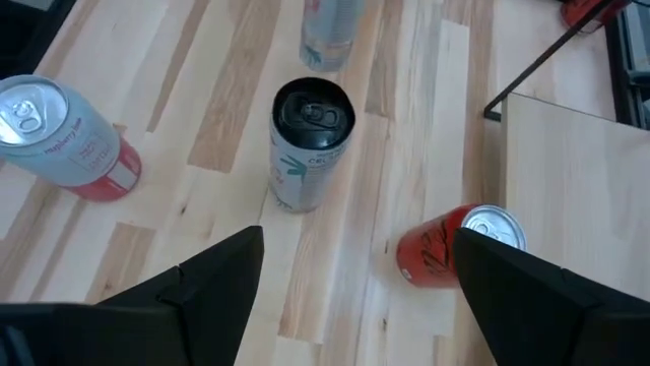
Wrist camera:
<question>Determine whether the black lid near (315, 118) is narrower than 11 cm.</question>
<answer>yes</answer>
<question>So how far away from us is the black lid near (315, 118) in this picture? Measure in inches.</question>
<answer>8.4</answer>
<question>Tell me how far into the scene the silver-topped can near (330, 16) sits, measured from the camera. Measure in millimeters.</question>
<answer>317</answer>
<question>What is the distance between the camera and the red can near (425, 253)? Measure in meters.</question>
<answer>0.281</answer>
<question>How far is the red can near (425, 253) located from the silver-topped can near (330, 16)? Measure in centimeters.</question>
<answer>23.8</answer>
